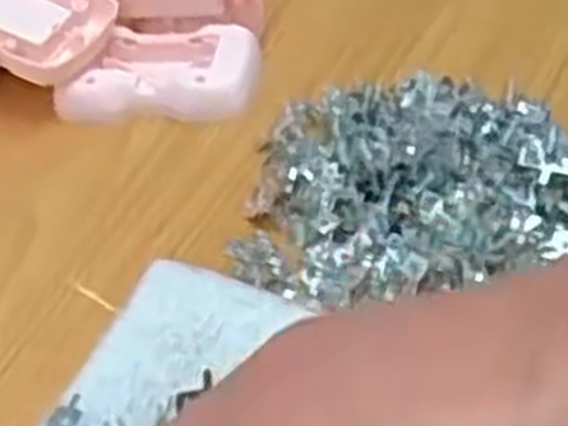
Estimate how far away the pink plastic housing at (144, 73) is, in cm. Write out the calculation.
Endpoints: (54, 89), (256, 83)
Actual span ≈ 8.7 cm
Span in pixels = √((256 − 54)² + (89 − 83)²) = 202 px
Focal length ≈ 1160 px
Distance from the camera = focal length × actual span / span in pixels = 1160 × 8.7 / 202 = 50.0 cm
